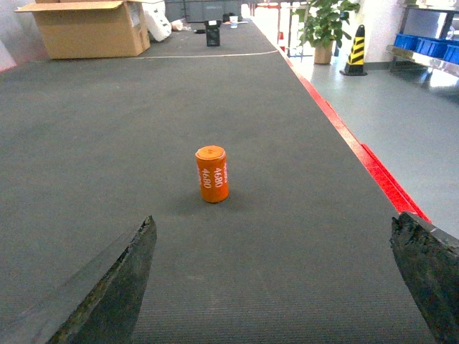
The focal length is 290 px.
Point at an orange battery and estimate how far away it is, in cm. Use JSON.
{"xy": [211, 157], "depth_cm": 40.6}
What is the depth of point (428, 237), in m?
0.082
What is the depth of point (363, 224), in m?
0.398
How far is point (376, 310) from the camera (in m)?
0.299
